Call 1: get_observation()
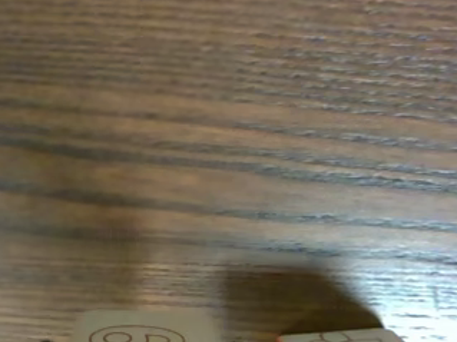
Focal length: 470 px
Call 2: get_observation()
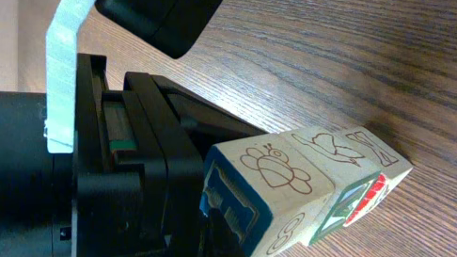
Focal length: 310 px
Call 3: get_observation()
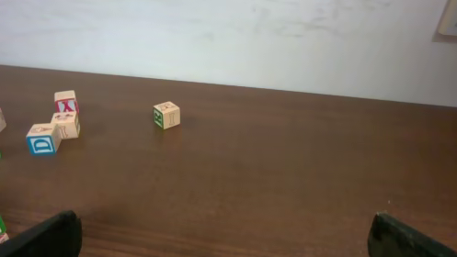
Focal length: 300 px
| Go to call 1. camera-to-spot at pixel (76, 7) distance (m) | 0.108 |
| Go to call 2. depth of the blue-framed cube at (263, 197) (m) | 0.083 |
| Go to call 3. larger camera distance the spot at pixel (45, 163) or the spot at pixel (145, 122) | spot at pixel (145, 122) |
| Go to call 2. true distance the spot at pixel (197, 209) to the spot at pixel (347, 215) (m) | 0.070 |
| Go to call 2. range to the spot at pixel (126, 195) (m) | 0.066 |
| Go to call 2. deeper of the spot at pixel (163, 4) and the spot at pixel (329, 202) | spot at pixel (329, 202) |
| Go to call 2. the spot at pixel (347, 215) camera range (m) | 0.123 |
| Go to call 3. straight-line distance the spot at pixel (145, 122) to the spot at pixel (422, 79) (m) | 0.541 |
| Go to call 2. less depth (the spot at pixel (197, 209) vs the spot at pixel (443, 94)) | spot at pixel (197, 209) |
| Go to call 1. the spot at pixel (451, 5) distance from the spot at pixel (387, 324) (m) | 0.083 |
